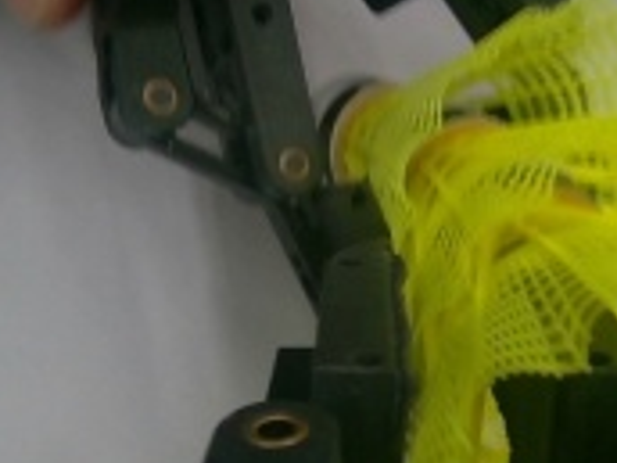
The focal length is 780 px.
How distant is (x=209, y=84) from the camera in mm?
127

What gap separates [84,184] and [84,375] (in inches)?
1.93

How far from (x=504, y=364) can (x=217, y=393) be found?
0.096 metres

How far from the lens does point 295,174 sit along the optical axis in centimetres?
12.2

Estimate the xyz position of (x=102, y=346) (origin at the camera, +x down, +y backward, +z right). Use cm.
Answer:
(2.5, -16.9, -4.3)

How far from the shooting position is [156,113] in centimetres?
11.6

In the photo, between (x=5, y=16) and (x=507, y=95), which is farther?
(x=5, y=16)

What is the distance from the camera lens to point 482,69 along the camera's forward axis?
13.8 centimetres

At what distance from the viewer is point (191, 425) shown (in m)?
0.162

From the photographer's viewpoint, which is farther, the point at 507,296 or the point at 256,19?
the point at 256,19

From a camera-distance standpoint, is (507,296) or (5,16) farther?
(5,16)

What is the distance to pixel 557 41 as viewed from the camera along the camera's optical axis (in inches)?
5.00

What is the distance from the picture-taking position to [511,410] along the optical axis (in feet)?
0.263

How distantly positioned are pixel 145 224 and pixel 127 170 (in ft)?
0.053

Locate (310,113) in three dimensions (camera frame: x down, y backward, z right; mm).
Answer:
(-18, -123, 1)

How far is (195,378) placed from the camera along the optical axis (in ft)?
0.552

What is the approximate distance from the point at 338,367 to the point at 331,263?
2.5 centimetres

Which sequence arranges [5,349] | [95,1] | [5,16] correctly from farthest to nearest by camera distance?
[5,16], [5,349], [95,1]

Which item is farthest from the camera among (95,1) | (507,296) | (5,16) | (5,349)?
(5,16)

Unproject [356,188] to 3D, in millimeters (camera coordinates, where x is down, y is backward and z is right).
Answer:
(-6, -105, 7)

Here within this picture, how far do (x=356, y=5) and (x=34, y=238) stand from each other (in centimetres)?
12.2

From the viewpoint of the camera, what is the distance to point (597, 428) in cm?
7.7
